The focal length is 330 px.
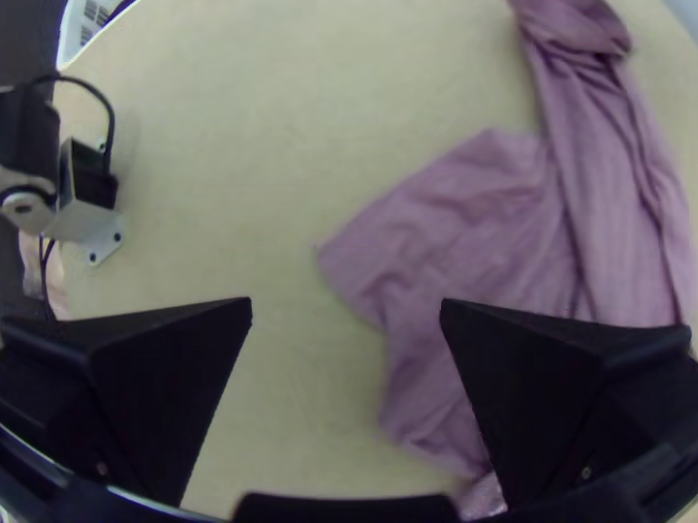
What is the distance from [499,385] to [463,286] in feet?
0.413

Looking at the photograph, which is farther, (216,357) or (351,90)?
(351,90)

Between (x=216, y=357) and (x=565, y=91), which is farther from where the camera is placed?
(x=565, y=91)

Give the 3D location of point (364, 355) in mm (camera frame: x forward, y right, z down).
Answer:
(202, 10, 59)

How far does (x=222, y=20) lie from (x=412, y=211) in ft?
0.836

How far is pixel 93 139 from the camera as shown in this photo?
25.4 centimetres

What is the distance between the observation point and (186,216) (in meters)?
0.226

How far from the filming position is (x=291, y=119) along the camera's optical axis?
0.718 ft

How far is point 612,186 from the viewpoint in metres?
0.182

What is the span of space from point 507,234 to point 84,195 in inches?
12.09

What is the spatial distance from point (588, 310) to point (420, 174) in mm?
150

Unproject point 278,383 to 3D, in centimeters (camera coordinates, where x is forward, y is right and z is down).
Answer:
(20.9, -4.6, 8.2)

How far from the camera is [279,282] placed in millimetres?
213

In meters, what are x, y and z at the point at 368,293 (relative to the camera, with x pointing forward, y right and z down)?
(0.204, 0.012, 0.020)

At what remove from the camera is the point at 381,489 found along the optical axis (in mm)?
194

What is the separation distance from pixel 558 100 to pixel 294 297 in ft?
0.783

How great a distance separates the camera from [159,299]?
0.741ft

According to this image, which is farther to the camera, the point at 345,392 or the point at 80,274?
the point at 80,274

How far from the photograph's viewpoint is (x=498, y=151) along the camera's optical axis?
0.196m

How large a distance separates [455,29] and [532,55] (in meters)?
0.066

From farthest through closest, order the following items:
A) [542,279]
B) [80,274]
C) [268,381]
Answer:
[80,274], [268,381], [542,279]

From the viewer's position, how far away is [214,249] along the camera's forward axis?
22.1 centimetres

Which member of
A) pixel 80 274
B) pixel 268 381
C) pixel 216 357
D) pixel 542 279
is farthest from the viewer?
pixel 80 274
